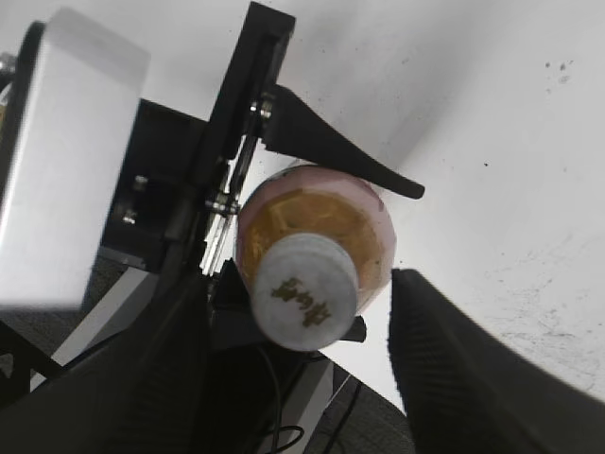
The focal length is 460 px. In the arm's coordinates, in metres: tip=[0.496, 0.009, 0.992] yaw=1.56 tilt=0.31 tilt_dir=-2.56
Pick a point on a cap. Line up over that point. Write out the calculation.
Cap: pixel (304, 292)
Spot straight below the gripper: (300, 307)
Offset right in the image ≈ 0.001 m
Offset up in the image ≈ 0.004 m
Image right, in the arm's axes = (cos(yaw), sin(yaw)) = (cos(1.56), sin(1.56)) = (0.011, 1.000)
Image up, in the arm's axes = (-sin(yaw), cos(yaw)) = (-1.000, 0.011)
Move = offset right × image right + offset up × image up = 0.001 × (0.011, 1.000) + 0.004 × (-1.000, 0.011) = (-0.004, 0.001) m
Goal = tip + move = (0.496, 0.009) + (-0.004, 0.001) = (0.492, 0.010) m
Distance to move = √((-0.004)² + 0.001²) = 0.004 m
Lined up before the move (within 0.02 m)? 0.004 < 0.02, so yes
